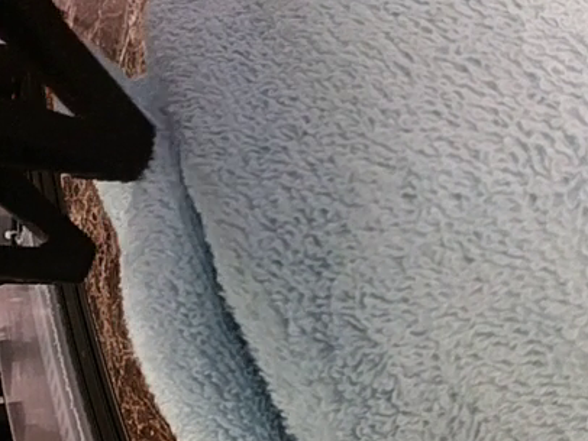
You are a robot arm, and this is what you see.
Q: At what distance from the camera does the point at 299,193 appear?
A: about 9.0 centimetres
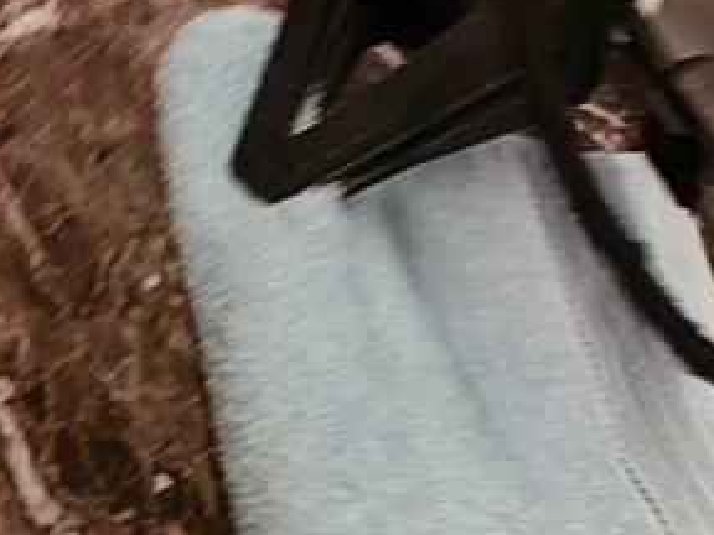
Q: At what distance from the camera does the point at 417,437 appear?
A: about 18.0 centimetres
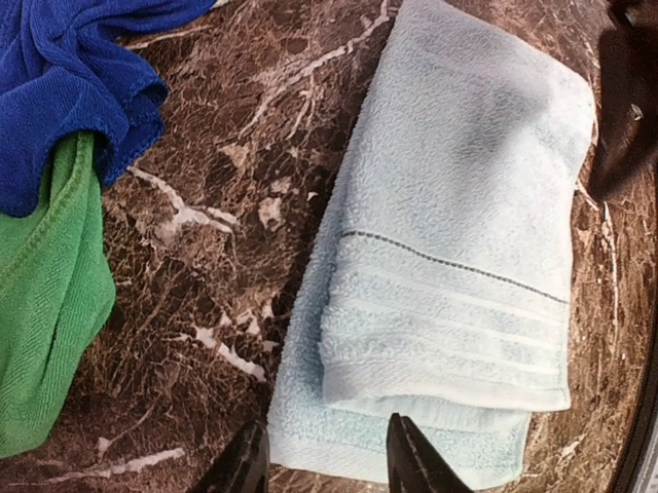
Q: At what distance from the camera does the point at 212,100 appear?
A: about 17.6 centimetres
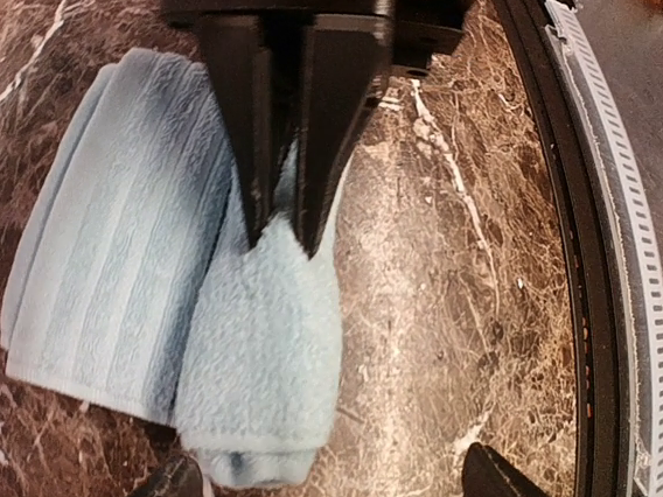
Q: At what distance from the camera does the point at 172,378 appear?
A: about 13.7 centimetres
